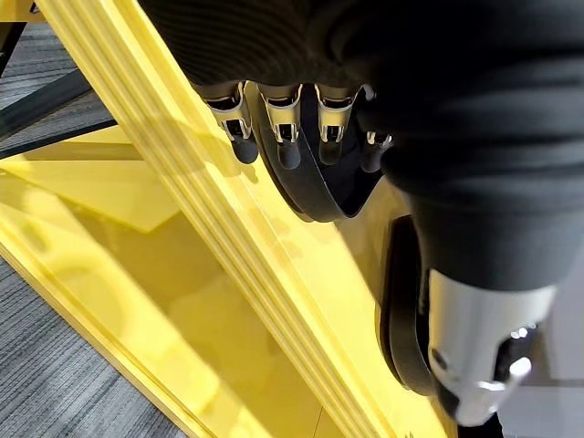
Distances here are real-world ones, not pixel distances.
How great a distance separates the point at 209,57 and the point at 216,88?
0.097 ft

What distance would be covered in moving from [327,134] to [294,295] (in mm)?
115

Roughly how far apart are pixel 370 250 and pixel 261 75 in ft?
0.96

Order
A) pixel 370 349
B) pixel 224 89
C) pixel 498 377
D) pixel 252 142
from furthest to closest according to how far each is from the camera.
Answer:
pixel 370 349, pixel 252 142, pixel 224 89, pixel 498 377

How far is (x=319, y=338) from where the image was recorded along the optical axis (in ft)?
0.73

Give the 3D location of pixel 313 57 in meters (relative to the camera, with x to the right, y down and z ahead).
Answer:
(0.004, -0.043, 0.069)

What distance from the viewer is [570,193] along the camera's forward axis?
0.05 meters

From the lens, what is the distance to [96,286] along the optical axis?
39.4 centimetres

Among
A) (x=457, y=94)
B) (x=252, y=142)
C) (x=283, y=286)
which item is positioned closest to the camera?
(x=457, y=94)

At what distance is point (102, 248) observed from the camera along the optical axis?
0.41 metres

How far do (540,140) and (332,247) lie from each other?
23.1 cm

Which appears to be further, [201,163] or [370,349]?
[370,349]

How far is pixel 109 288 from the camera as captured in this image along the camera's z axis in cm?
40.6

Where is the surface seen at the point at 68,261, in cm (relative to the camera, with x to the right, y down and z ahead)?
(-30.0, 3.4, 37.8)

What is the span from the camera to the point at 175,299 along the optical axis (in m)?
0.47

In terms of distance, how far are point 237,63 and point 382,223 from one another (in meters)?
0.35

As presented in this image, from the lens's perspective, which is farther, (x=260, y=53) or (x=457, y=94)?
(x=260, y=53)

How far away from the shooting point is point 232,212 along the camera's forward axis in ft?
0.58

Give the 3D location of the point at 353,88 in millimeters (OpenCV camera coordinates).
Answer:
(23, -60, 117)

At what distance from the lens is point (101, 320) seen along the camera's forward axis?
389 mm

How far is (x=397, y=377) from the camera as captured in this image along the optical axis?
1.091 ft

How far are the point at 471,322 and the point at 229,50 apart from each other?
0.09 m

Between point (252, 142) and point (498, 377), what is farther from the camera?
point (252, 142)
